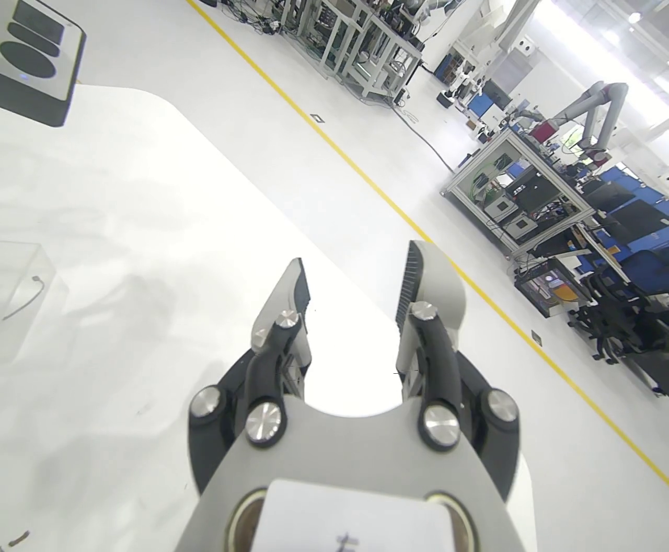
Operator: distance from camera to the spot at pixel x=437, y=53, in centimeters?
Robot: 514.3 cm
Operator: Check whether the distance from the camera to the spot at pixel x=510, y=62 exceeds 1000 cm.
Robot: no
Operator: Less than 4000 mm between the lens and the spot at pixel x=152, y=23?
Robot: yes
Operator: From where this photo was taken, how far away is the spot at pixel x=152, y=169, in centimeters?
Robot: 35.7 cm
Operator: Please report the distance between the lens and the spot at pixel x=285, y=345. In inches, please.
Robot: 3.1 in
